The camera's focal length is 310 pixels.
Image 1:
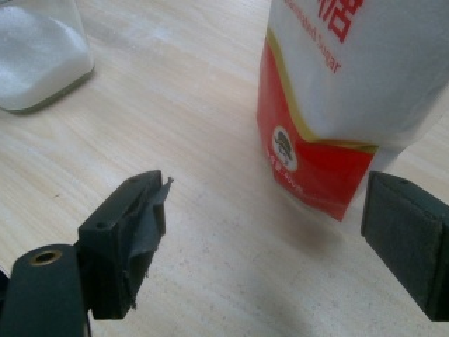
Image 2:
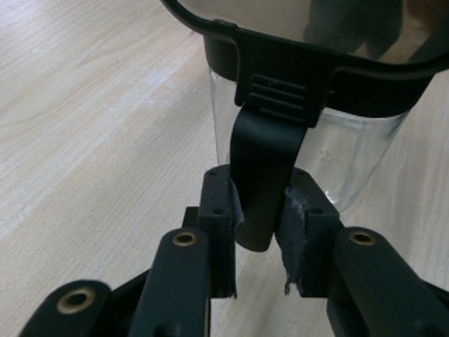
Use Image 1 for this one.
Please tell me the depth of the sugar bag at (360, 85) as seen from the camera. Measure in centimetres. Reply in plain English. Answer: That's 9 cm.
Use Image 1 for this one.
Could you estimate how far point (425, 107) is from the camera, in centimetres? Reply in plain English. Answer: The camera is 9 cm from point (425, 107).
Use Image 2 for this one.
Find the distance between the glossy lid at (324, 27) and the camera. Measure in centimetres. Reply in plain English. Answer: Somewhere near 6 cm.
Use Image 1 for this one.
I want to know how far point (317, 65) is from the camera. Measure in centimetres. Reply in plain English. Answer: Maybe 11 cm.
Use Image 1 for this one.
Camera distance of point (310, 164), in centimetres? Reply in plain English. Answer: It's roughly 13 cm from the lens.
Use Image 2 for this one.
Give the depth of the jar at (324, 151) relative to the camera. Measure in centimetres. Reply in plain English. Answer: Close to 10 cm.
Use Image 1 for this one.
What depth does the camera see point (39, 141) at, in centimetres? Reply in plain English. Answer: I'd estimate 19 cm.
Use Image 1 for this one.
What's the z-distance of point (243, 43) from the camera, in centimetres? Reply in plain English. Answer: It's about 28 cm away.
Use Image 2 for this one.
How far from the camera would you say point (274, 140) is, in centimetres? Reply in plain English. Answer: It's roughly 7 cm from the lens.
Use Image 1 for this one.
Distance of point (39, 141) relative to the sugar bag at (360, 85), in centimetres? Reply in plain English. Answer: ~19 cm
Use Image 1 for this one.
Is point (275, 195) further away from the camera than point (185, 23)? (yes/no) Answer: No.
